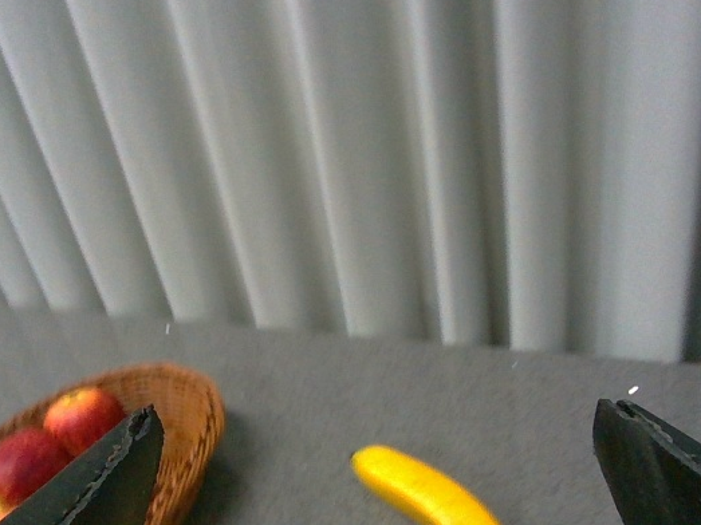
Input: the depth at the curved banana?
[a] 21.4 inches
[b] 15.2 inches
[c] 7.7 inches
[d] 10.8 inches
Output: [b]
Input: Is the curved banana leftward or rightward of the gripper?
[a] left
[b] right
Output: [b]
